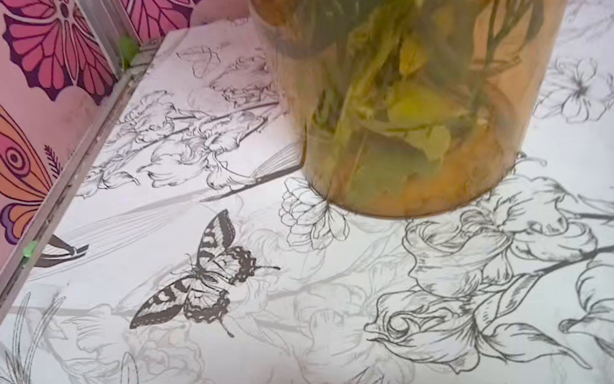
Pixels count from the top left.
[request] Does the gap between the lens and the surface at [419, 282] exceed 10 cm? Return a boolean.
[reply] true
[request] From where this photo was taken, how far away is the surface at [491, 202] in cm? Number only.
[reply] 24.0
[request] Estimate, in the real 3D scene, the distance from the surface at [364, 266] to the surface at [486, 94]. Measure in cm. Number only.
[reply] 9.7
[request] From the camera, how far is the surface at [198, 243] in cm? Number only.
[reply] 26.3
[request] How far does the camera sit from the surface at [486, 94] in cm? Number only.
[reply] 19.6
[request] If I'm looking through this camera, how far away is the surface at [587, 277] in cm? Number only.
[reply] 19.9
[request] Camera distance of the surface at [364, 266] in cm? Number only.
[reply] 22.7
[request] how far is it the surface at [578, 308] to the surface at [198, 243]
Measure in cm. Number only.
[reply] 20.7
